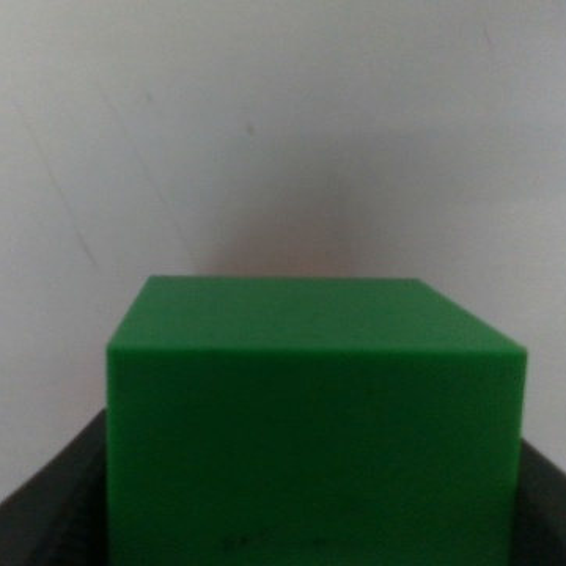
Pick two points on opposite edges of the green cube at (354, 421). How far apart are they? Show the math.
True size ≈ 5.6 cm
Edge pixels: (107, 421), (521, 421)
Apparent size = 521 - 107 = 414 px
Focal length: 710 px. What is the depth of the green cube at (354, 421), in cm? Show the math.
Depth = focal length * true size / apparent size = 710 * 5.6 / 414 = 9.6 cm
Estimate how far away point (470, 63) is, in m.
0.20
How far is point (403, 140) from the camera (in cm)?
20.3
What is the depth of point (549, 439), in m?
0.21
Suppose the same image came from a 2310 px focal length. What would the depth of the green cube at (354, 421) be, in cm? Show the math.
Depth = focal length * true size / apparent size = 2310 * 5.6 / 414 = 31.2 cm
